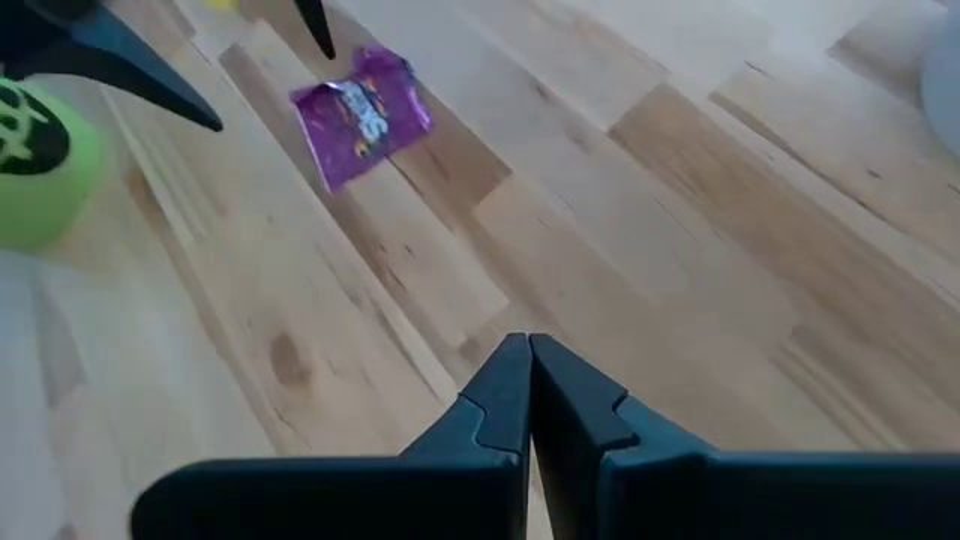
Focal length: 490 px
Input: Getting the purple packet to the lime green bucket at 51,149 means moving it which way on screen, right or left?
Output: Left.
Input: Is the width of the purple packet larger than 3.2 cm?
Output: Yep.
